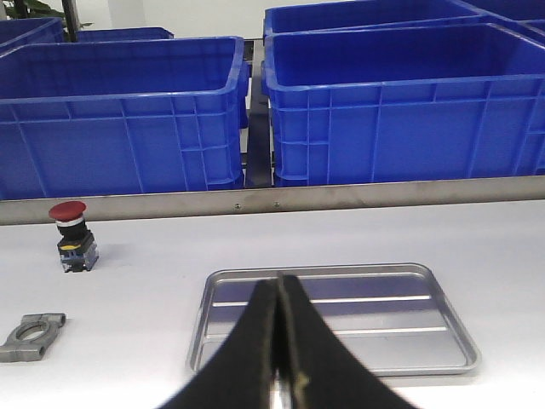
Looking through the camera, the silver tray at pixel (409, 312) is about 15.6in away.
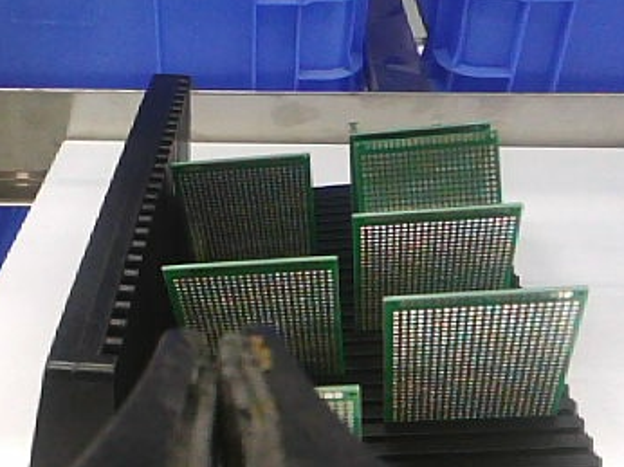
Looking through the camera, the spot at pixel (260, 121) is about 23.9in away.
